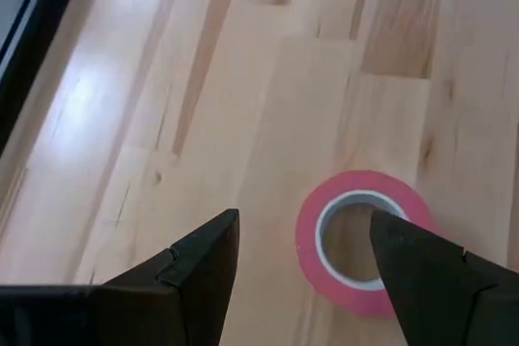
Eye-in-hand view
Input: How far would the fingers have to move in a straight line to touch the pink tape roll, in mm? Roughly is fine. Don't use digits.
Output: forty-eight millimetres
